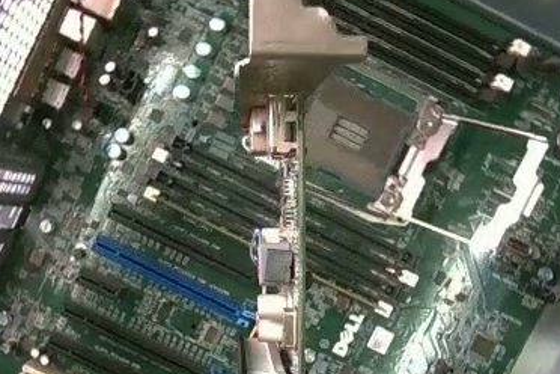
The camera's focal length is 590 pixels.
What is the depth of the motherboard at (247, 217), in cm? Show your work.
Actual span ~ 29.4 cm
Endpoints: (45, 122), (521, 347)
Span in pixels = sqrt((521 - 45)**2 + (347 - 122)**2) = 526 px
Distance from the camera = focal length * actual span / span in pixels = 590 * 29.4 / 526 = 33.0 cm
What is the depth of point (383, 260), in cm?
33.0
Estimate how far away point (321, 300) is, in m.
0.334
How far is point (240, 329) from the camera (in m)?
0.335
